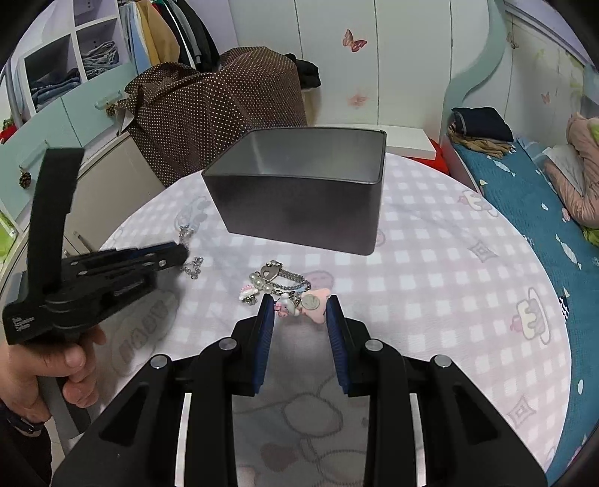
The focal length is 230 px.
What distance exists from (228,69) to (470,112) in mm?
1051

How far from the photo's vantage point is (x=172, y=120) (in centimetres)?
58.2

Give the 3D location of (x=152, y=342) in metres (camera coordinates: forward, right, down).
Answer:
(0.149, -0.121, 0.081)

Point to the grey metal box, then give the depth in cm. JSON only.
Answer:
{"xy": [300, 210], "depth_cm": 16.5}

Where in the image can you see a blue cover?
(532,195)

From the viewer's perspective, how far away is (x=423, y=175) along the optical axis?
23.9 centimetres

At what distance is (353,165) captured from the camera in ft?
0.722

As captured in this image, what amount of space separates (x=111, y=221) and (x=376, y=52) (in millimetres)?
1374

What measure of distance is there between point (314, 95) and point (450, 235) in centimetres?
121.5

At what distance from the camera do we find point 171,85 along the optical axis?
0.488m

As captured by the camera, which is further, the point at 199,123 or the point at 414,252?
the point at 199,123

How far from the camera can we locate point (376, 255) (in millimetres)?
177

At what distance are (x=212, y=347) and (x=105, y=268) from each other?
11.5 cm

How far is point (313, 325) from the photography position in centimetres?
14.7

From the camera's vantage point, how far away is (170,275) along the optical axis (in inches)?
7.70

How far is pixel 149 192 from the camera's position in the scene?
2.507ft

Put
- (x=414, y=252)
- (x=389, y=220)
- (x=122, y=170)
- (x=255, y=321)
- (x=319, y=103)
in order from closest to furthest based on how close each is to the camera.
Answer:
1. (x=255, y=321)
2. (x=414, y=252)
3. (x=389, y=220)
4. (x=122, y=170)
5. (x=319, y=103)

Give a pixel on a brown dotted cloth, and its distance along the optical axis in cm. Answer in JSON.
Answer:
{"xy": [217, 109], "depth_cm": 51.2}

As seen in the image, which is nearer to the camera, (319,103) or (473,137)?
(473,137)

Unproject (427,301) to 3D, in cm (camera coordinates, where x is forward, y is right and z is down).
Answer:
(14.3, 9.2, 4.1)
